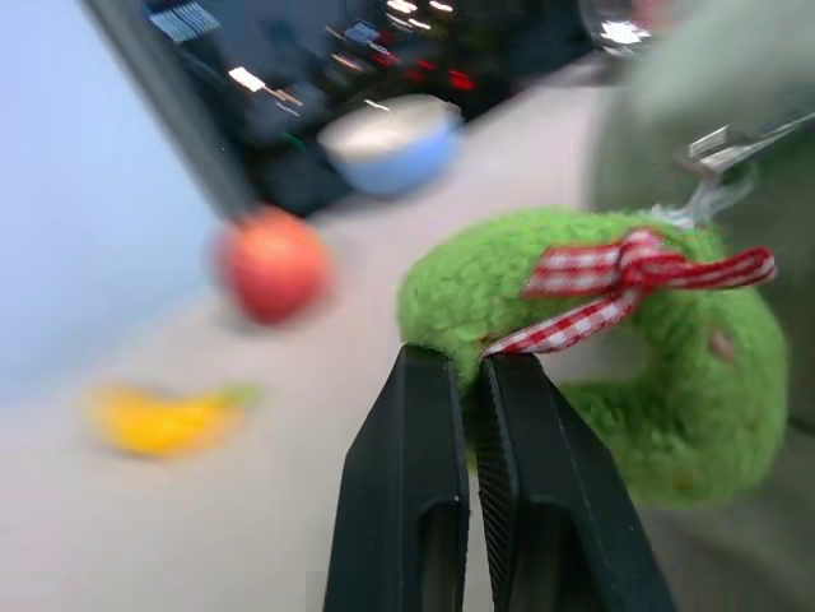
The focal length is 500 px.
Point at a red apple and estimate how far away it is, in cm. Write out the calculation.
Pixel: (275, 264)
Opposite edges: (248, 221), (302, 308)
Apparent size = sqrt((302 - 248)**2 + (308 - 221)**2) = 102 px
Real size ~ 8.1 cm
Distance = focal length * real size / apparent size = 500 * 8.1 / 102 = 39.7 cm
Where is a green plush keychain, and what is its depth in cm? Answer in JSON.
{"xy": [527, 281], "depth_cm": 8.1}
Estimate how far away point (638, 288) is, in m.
0.079
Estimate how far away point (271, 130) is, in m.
0.840
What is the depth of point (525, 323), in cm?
8.3
